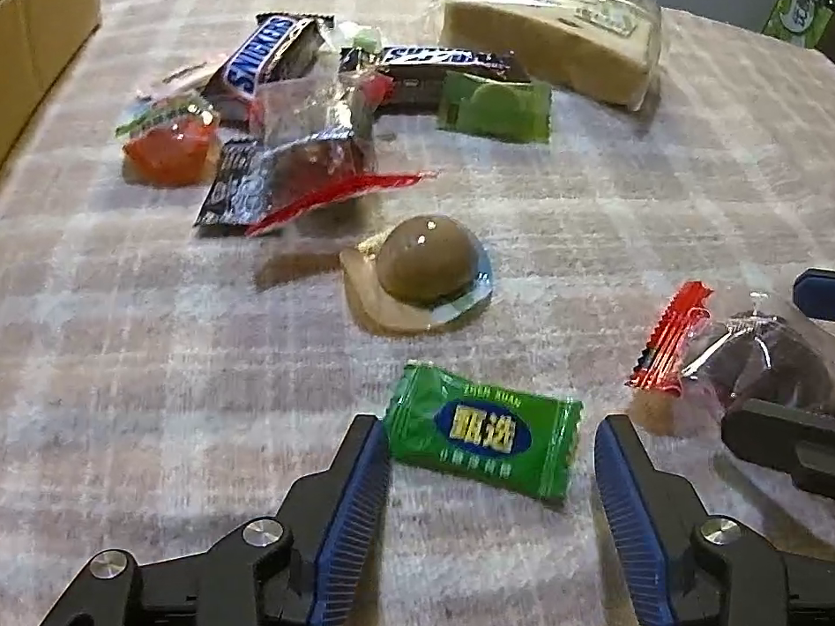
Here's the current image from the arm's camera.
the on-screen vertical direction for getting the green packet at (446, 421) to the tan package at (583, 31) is up
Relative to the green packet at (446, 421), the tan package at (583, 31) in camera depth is farther.
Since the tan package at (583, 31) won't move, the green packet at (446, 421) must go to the right in the image to meet it.
